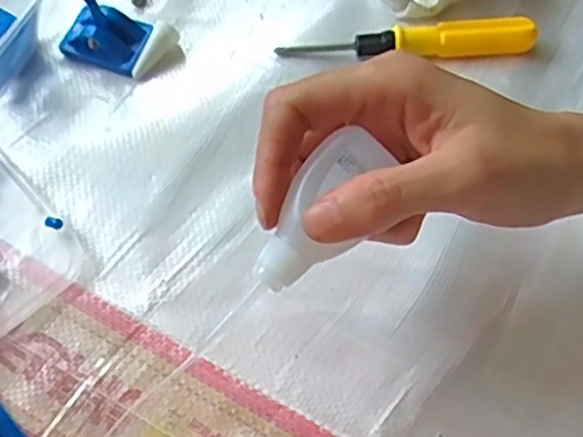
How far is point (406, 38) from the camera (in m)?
0.38
